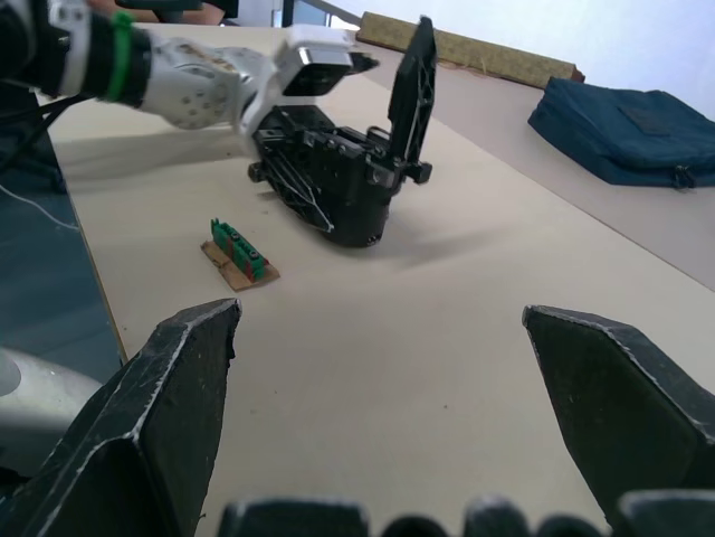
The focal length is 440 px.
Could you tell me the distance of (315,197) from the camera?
292 millimetres

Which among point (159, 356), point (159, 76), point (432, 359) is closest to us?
point (159, 356)

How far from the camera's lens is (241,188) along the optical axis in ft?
1.093

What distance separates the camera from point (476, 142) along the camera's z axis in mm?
493

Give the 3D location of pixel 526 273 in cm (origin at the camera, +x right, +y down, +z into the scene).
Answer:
(11.6, 0.5, 30.6)

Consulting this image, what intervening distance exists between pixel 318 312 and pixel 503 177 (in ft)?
0.889

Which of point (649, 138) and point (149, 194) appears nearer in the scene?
point (149, 194)

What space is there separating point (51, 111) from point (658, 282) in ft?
1.511

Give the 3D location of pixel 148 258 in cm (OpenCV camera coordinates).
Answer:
(-12.4, -0.4, 25.5)

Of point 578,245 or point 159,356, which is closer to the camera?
point 159,356

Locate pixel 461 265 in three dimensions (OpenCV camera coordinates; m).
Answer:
(0.070, 0.000, 0.301)

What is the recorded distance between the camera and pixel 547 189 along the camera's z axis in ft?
1.379

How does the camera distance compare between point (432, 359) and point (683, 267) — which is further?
point (683, 267)

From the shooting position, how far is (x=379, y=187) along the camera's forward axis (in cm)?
26.8

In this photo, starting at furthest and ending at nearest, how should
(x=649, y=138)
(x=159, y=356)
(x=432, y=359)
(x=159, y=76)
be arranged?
(x=649, y=138)
(x=159, y=76)
(x=432, y=359)
(x=159, y=356)

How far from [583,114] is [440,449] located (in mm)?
463

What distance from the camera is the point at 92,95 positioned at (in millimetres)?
295

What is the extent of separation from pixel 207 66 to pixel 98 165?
110 mm

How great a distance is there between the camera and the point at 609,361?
0.073 m

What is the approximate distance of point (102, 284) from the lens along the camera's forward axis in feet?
0.773

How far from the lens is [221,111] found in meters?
0.336

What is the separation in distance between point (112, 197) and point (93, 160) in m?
0.055

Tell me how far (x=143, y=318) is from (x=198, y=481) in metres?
0.170
